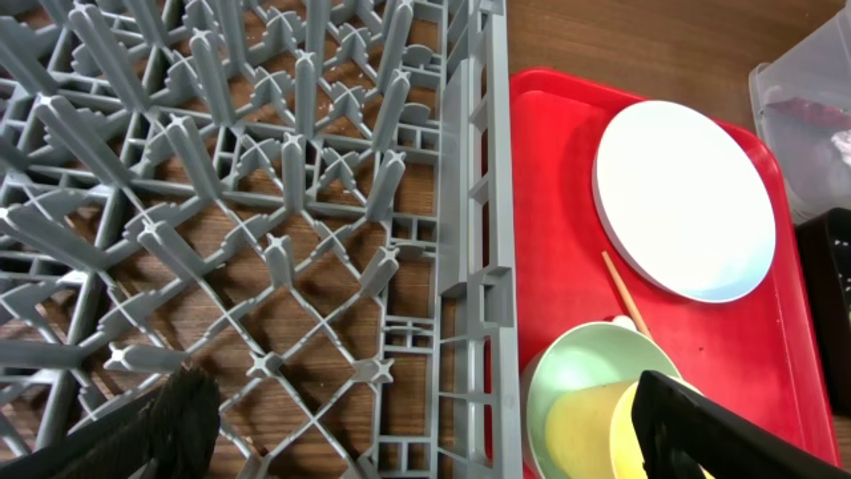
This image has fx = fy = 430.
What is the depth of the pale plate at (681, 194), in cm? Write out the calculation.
Physical span ≈ 18.1 cm
Opposite edges: (608, 128), (761, 281)
Span in the image = √((761 - 608)² + (281 - 128)²) = 216 px
Distance from the camera = focal length × physical span / span in the image = 430 × 18.1 / 216 = 36.0 cm
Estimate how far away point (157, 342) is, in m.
0.24
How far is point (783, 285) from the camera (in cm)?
38.2
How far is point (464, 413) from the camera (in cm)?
23.2
